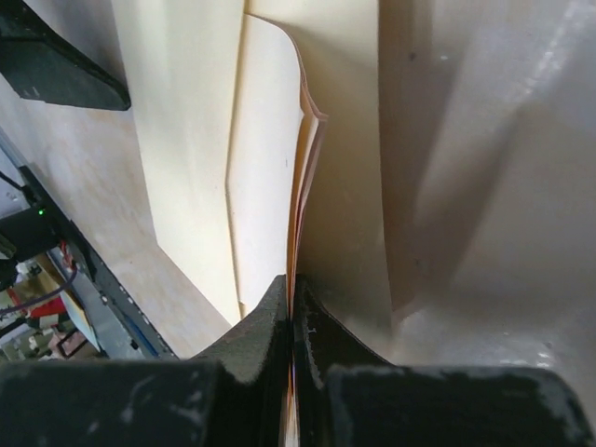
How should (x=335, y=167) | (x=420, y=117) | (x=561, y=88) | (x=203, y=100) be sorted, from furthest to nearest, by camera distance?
1. (x=203, y=100)
2. (x=335, y=167)
3. (x=420, y=117)
4. (x=561, y=88)

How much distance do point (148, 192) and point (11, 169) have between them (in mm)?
673

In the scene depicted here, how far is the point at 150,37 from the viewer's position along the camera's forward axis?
16.0 cm

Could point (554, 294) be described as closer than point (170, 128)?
Yes

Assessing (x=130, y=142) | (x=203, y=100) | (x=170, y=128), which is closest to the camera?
(x=203, y=100)

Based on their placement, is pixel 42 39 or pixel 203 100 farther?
pixel 42 39

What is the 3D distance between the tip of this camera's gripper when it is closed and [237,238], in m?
0.044

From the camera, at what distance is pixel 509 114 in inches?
3.02

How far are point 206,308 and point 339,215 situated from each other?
172 mm

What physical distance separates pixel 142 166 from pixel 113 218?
0.136 m

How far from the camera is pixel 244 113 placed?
135mm

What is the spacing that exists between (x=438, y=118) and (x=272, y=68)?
0.052 meters

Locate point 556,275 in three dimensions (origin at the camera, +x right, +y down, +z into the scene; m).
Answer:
(0.055, 0.011, 0.084)

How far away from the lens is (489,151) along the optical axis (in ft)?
0.271

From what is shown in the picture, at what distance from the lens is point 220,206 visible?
178mm

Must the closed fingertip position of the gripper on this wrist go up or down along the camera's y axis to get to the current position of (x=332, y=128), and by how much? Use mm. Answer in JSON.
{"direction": "up", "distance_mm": 47}

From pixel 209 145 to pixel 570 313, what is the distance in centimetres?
13.1

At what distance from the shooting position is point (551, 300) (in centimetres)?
8.7

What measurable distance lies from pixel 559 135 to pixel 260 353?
6.9cm

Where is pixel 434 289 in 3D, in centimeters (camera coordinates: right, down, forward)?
(3.8, 1.8, 11.1)

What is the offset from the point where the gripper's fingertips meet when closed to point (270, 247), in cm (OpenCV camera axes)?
(-0.9, -1.2, 1.4)

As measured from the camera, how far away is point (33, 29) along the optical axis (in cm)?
18.2

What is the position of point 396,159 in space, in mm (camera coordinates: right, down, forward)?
(25, -16, 101)

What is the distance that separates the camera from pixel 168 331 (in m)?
0.385

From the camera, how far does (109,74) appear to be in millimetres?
208

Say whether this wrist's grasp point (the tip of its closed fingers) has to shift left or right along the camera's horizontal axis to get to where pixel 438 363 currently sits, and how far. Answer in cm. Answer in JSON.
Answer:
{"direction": "right", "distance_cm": 4.6}
